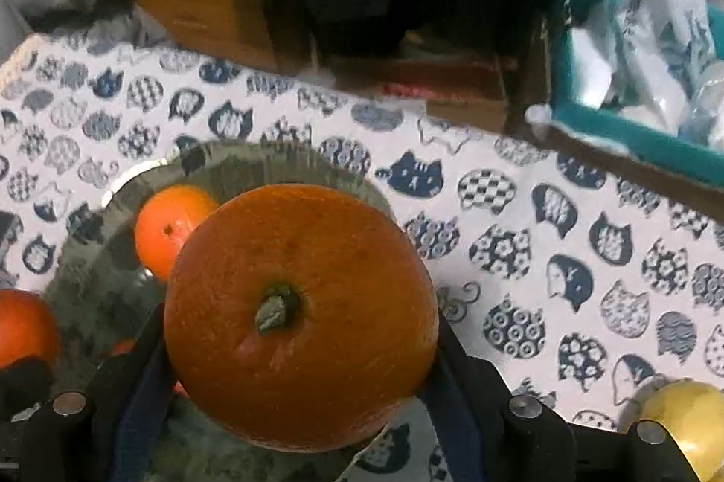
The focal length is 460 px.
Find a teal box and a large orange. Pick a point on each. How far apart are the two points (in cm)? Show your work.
Teal box: at (566, 110), depth: about 37.0 cm
Large orange: at (301, 318), depth: about 7.9 cm
Gap in the image plane: about 27.2 cm
Depth gap = 37.0 - 7.9 = 29.1 cm
Total distance = sqrt(gap in the image plane^2 + depth gap^2) = sqrt(27.2^2 + 29.1^2) = 39.8 cm
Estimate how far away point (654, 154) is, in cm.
33.6
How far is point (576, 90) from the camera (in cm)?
35.8
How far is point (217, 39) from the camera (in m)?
0.847
